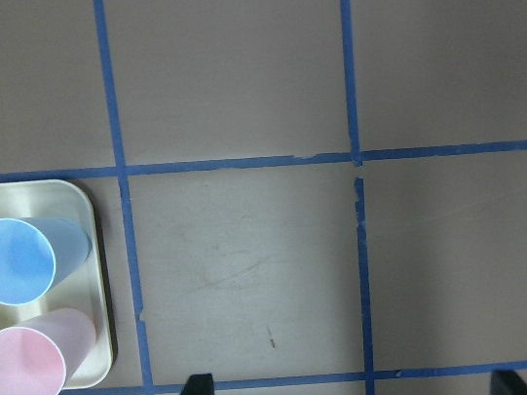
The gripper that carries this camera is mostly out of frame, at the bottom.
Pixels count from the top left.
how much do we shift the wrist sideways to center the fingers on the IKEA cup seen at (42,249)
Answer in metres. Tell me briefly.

Roughly 0.267 m left.

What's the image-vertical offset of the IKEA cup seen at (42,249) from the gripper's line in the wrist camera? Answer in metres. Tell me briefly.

0.002 m up relative to the gripper axis.

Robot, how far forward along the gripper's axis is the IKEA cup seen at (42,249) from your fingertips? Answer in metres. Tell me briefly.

Looks like 0.262 m.

